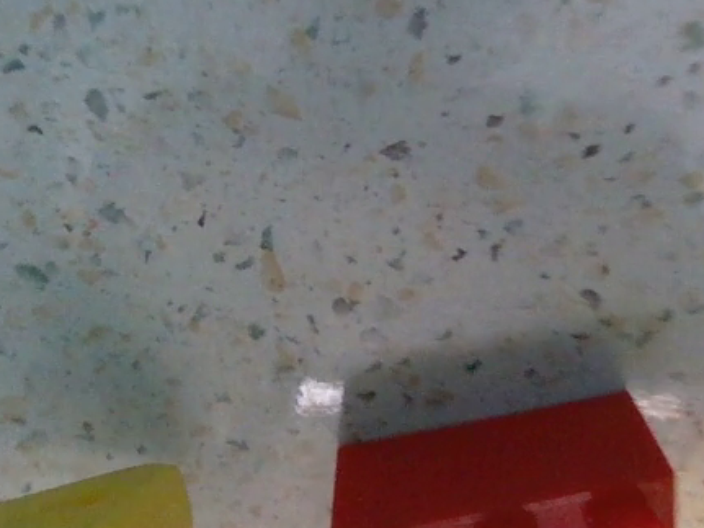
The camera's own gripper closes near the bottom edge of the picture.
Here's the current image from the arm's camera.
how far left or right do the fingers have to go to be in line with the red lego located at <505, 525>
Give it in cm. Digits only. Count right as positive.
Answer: 0.7
